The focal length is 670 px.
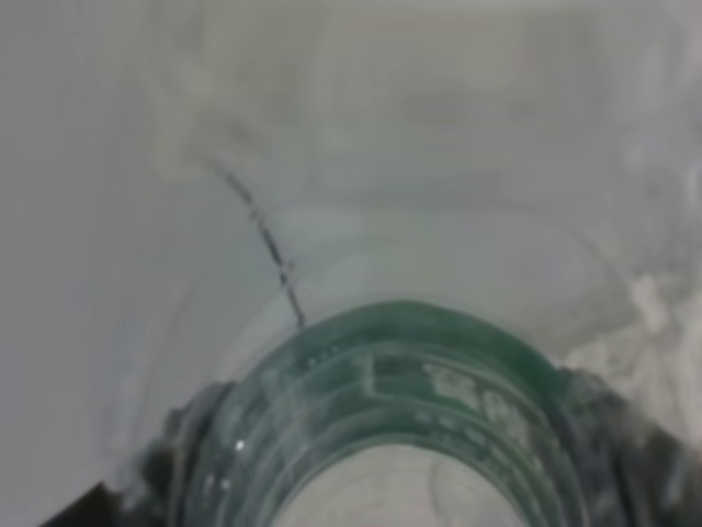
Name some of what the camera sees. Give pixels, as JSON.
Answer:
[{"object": "drink bottle", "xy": [384, 429]}]

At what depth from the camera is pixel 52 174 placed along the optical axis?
385 mm

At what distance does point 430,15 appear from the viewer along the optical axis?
366mm

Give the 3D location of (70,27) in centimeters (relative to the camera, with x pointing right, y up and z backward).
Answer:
(-15.6, 13.0, -37.7)

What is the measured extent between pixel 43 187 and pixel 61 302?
6.7cm

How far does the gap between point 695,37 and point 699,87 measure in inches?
1.03

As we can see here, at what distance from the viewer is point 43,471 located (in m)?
0.39

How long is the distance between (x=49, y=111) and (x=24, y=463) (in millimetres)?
204

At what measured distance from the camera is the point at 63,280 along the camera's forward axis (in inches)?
15.37

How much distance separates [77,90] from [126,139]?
3.8 centimetres

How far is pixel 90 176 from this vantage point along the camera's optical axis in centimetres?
38.7

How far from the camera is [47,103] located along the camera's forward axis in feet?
1.25

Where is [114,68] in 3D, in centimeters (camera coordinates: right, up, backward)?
(-13.3, 10.8, -38.1)

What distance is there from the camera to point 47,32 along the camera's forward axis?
0.38 meters

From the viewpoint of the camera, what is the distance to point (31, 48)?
1.239 ft
